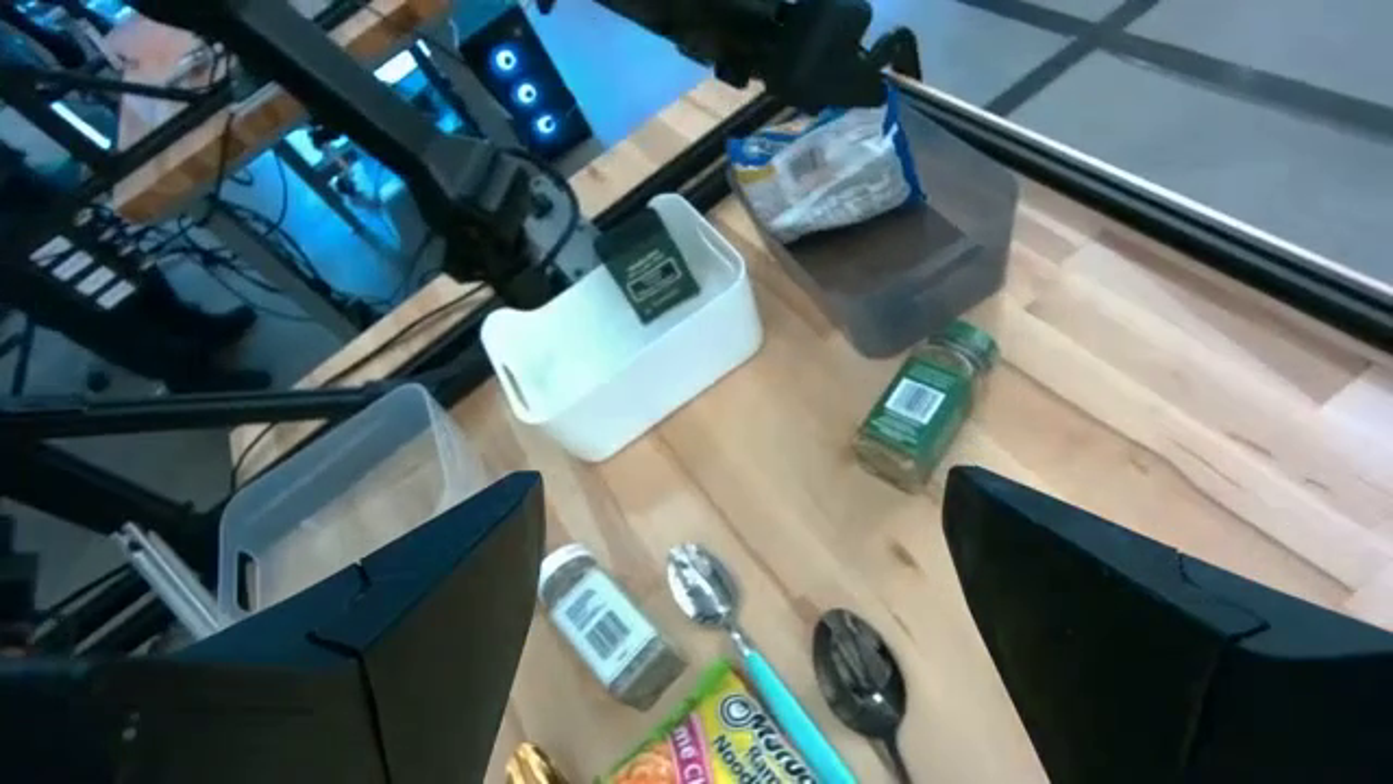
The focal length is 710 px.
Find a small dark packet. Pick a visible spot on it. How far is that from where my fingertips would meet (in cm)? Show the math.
Where the fingertips would meet: pixel (761, 507), depth ≈ 10.9 cm
Small dark packet: pixel (636, 249), depth ≈ 55.7 cm
Forward = object depth - fingertip depth = 55.7 - 10.9 = 44.8 cm
Right of the fingertips ≈ -5.4 cm
Down from the fingertips ≈ -12.6 cm
Total distance = sqrt(forward^2 + right^2 + down^2) = sqrt(44.8^2 + (-5.4)^2 + (-12.6)^2) = 46.9 cm
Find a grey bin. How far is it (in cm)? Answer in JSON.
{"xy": [897, 297], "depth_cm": 45.6}
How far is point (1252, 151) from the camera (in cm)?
144.2
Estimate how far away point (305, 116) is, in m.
1.340
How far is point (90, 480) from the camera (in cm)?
52.6
